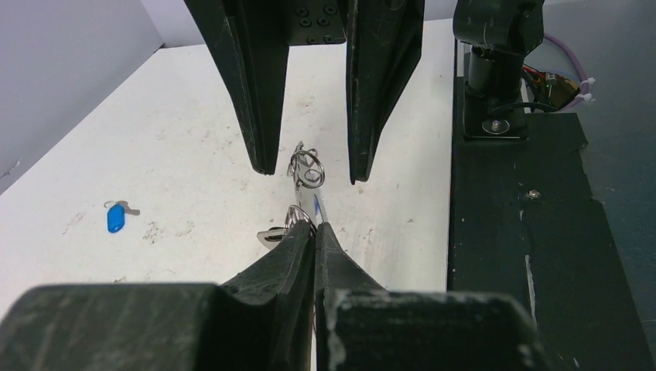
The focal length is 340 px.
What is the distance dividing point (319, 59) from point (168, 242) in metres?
0.416

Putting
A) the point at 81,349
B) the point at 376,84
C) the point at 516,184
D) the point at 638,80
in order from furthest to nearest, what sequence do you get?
the point at 638,80
the point at 516,184
the point at 376,84
the point at 81,349

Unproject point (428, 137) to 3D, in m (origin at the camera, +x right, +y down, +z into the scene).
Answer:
(0.131, -0.067, 0.428)

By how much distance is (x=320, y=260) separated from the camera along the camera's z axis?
9.7 cm

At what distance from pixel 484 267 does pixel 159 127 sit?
55.1 centimetres

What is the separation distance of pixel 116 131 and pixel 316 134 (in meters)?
0.395

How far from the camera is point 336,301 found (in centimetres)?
3.3

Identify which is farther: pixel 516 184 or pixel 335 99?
pixel 335 99

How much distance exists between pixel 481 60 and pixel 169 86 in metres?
0.585

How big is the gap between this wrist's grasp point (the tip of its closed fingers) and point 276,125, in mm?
60

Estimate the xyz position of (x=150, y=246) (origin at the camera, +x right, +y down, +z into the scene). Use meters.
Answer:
(-0.213, 0.069, 0.404)

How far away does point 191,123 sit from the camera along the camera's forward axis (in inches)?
22.58

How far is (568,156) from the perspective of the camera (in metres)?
0.360

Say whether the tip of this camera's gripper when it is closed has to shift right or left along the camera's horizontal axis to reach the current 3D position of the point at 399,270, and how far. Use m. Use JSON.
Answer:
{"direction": "right", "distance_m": 0.075}

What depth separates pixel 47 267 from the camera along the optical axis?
41.9 cm

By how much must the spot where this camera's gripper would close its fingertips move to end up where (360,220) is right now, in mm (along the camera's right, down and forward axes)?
(42, 17, 216)

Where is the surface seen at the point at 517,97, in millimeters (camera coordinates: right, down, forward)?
(247, -118, 427)

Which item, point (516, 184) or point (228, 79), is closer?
point (228, 79)

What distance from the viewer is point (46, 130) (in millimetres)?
644

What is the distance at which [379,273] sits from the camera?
12.59 inches

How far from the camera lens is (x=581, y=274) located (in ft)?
0.915

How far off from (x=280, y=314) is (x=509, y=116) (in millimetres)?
433

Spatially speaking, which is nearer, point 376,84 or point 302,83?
point 376,84

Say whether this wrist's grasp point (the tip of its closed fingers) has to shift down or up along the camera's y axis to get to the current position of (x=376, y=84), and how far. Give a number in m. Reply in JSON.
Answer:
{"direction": "up", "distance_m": 0.059}

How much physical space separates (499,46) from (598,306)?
0.264m

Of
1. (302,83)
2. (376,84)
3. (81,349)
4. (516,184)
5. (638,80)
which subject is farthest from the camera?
(302,83)

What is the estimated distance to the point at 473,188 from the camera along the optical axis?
35.9 cm
